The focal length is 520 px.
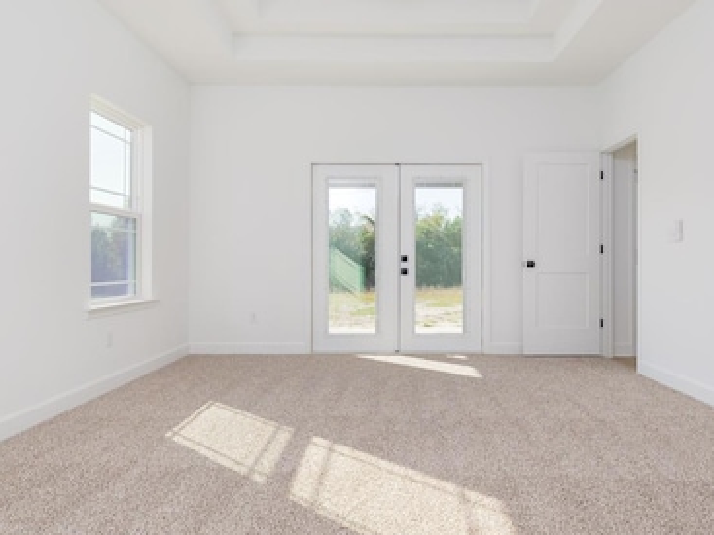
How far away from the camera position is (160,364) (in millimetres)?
4653

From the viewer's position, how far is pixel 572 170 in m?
4.97

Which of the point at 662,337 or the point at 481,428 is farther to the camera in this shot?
the point at 662,337

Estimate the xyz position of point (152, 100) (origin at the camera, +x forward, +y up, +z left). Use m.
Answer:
(4.49, 1.41, 1.69)

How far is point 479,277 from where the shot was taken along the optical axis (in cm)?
521

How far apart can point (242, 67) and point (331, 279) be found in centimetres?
215

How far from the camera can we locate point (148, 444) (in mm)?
2699

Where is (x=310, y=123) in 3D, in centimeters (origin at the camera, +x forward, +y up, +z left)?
(525, 145, 45)

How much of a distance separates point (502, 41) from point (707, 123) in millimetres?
1891

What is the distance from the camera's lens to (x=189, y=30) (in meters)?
4.03

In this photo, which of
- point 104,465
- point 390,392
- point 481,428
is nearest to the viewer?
point 104,465

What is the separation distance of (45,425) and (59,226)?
3.75 feet

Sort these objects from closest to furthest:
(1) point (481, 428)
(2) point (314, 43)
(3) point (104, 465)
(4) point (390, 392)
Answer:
(3) point (104, 465) < (1) point (481, 428) < (4) point (390, 392) < (2) point (314, 43)

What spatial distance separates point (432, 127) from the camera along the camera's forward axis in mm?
5190

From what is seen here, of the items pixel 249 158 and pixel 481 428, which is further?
pixel 249 158

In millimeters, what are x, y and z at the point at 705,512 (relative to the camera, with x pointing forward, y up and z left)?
(1823, -889, -1269)

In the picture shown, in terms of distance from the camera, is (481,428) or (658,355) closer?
(481,428)

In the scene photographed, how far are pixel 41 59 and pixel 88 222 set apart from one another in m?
1.01

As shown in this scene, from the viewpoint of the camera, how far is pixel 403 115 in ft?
17.1

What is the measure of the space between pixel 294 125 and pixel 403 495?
4.03 metres

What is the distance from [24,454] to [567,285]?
4.41 m

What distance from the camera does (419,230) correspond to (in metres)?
5.29

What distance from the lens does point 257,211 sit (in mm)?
5286
